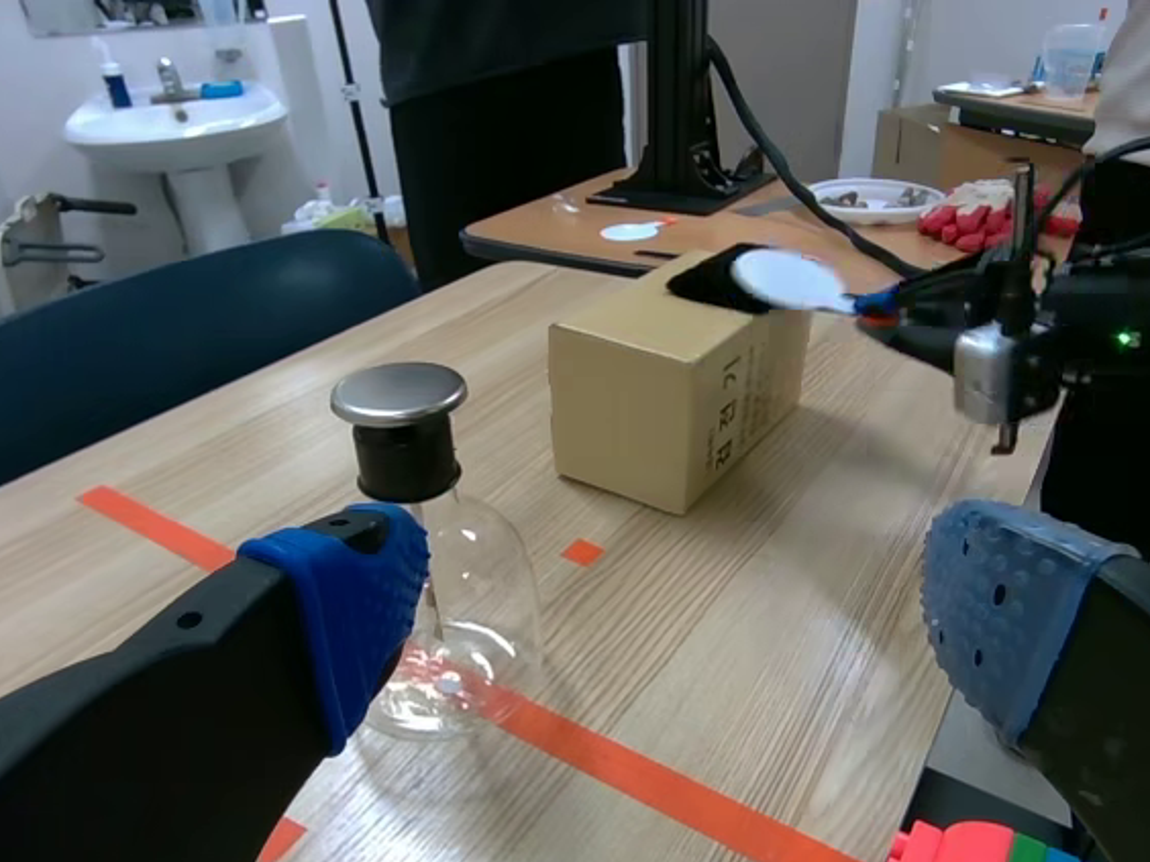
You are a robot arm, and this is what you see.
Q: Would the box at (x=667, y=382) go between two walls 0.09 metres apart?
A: No
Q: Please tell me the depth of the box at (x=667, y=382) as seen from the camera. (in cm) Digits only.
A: 44.1
